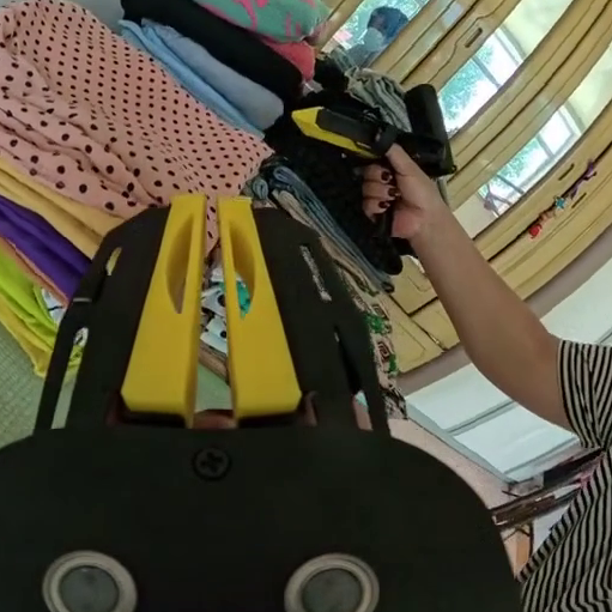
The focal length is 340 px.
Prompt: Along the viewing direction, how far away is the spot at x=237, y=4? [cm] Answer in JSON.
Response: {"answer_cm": 39.3}

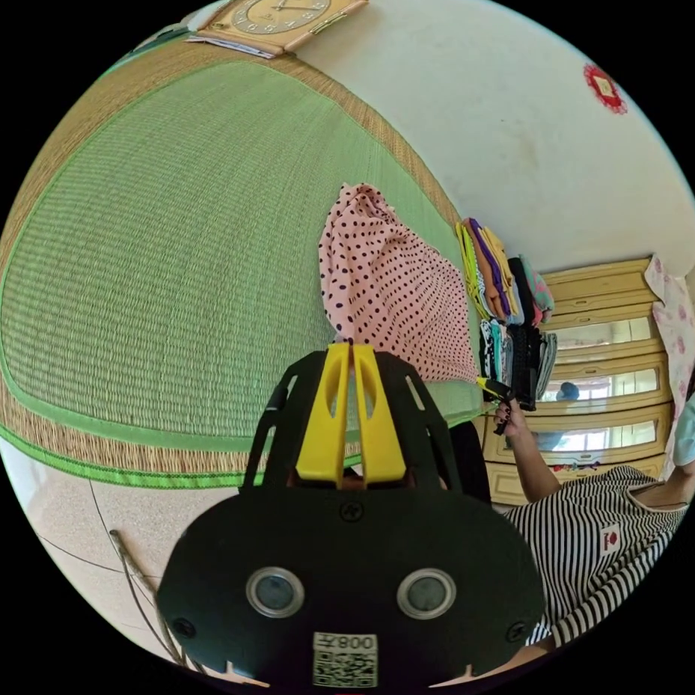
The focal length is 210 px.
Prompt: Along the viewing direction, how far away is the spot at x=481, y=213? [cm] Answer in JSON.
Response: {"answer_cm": 86.4}

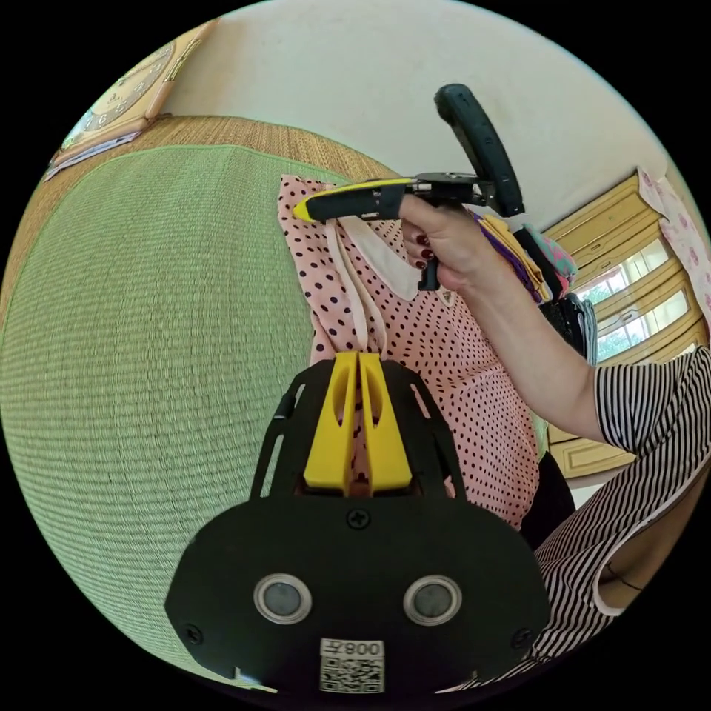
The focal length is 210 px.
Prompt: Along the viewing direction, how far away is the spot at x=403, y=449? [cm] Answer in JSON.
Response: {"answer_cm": 7.1}

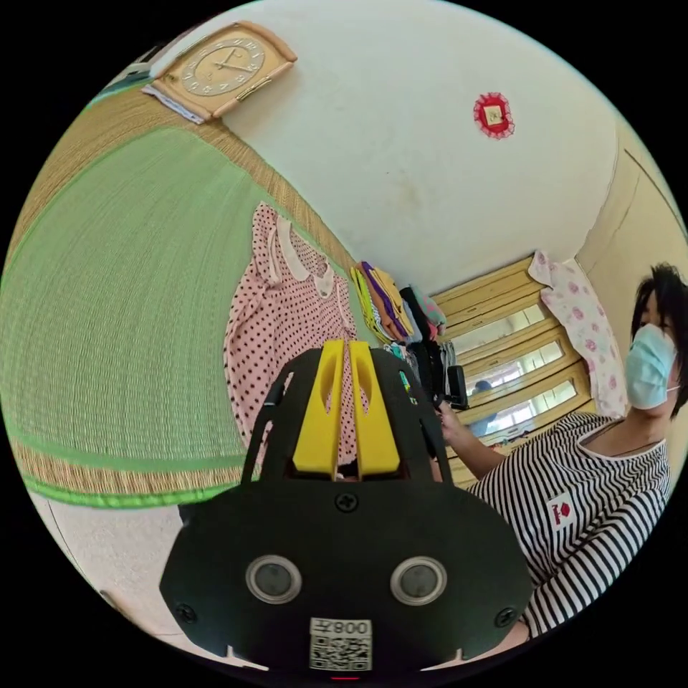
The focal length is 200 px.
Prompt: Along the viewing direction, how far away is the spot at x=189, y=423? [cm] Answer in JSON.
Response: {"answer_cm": 18.2}

